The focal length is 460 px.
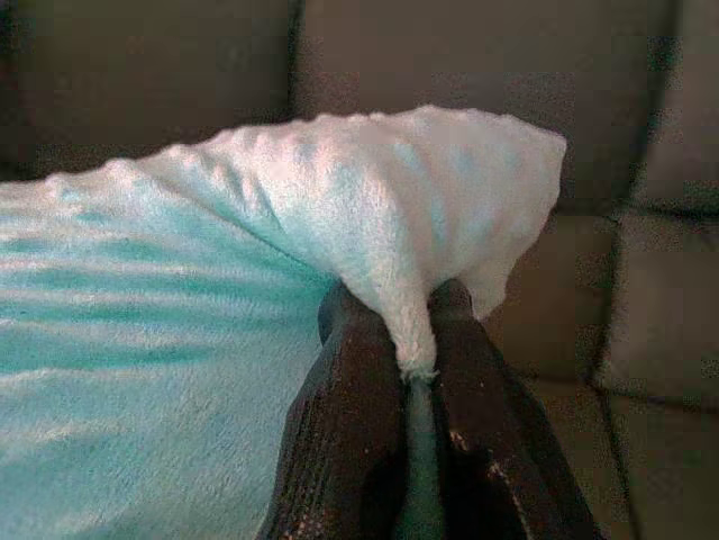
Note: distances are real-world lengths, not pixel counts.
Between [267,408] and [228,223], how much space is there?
0.161 feet

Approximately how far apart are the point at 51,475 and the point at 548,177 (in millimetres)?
143

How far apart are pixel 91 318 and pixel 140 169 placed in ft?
0.171

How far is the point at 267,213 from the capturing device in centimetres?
11.2

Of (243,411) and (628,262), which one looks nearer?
(243,411)

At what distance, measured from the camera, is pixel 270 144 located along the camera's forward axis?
12.5 cm

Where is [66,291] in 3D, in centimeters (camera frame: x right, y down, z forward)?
(-7.4, 0.7, 11.4)

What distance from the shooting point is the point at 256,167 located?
12.1cm

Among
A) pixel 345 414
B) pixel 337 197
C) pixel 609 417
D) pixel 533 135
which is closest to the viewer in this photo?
pixel 345 414

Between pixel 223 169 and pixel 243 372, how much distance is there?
0.188ft

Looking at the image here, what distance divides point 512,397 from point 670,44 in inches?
28.26

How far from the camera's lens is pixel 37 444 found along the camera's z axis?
8.5cm

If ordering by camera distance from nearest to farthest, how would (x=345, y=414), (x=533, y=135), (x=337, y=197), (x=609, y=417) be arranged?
(x=345, y=414) < (x=337, y=197) < (x=533, y=135) < (x=609, y=417)

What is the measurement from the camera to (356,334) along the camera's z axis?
0.072 meters

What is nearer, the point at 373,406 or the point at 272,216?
the point at 373,406

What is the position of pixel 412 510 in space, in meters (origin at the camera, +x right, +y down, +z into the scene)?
(0.008, 0.035, 0.065)

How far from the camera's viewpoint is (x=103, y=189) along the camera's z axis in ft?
0.454

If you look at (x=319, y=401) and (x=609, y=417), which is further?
(x=609, y=417)

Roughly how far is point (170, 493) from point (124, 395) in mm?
24

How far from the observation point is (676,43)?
0.588 meters

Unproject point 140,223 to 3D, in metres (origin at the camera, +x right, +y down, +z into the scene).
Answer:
(-0.061, -0.011, 0.126)

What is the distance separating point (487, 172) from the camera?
12.1 centimetres

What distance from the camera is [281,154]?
0.116 m
